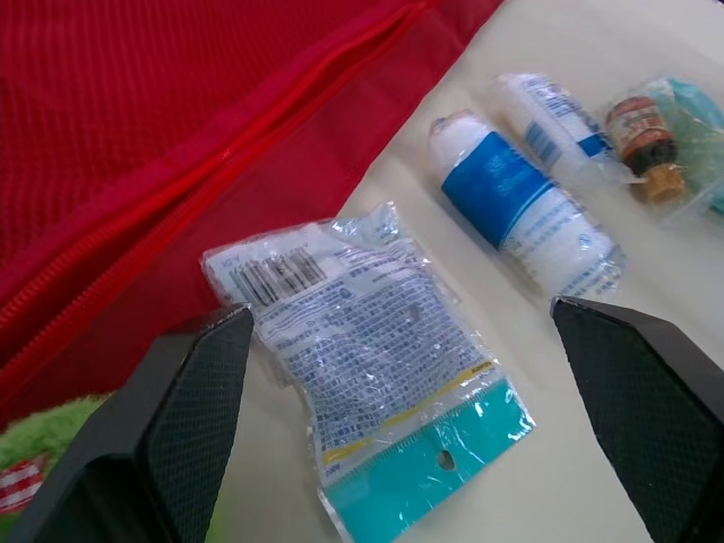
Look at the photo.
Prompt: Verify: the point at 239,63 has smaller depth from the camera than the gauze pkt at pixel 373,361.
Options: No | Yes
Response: No

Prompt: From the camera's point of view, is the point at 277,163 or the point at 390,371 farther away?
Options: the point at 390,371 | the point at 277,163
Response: the point at 277,163

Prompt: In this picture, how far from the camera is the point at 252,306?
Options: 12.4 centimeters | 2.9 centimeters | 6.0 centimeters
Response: 12.4 centimeters

